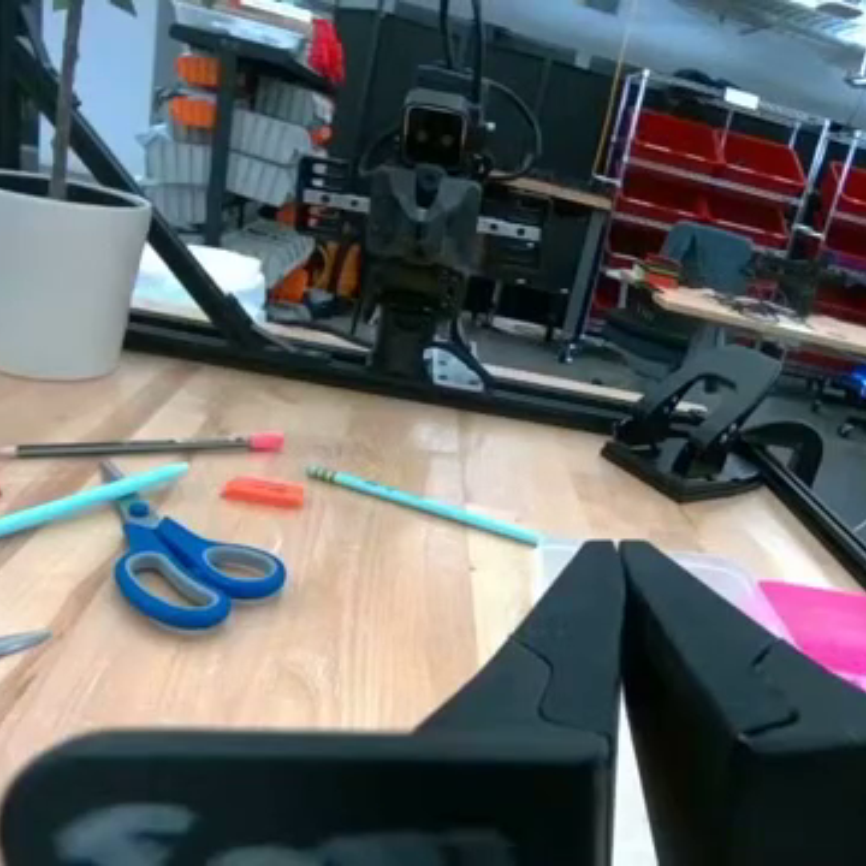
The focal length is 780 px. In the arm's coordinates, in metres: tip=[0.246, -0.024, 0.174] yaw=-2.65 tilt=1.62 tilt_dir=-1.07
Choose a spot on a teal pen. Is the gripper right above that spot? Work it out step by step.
Teal pen: pixel (66, 506)
Where the gripper would land: below the picture
Error right in the picture ≈ -0.236 m
Error up in the picture ≈ 0.290 m
Picture right, in the arm's axes = (cos(yaw), sin(yaw)) = (cos(-2.65), sin(-2.65)) = (-0.882, -0.472)
Picture up, in the arm's axes = (-sin(yaw), cos(yaw)) = (0.472, -0.882)
Move = error right × picture right + error up × picture up = -0.236 × (-0.882, -0.472) + 0.290 × (0.472, -0.882) = (0.345, -0.144) m
Goal = tip + move = (0.246, -0.024) + (0.345, -0.144) = (0.591, -0.168) m
Length of the move = √(0.345² + (-0.144)²) = 0.374 m
Lined up (within 0.02 m)? 0.374 ≥ 0.02, so no
